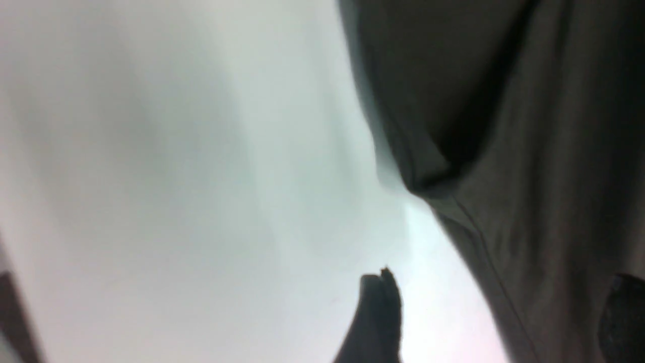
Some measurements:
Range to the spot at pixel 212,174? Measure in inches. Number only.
6.6
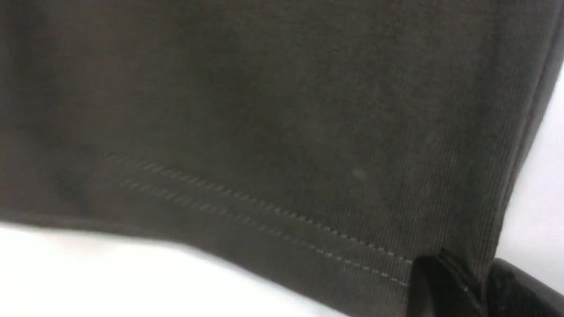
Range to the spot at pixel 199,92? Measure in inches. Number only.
5.6
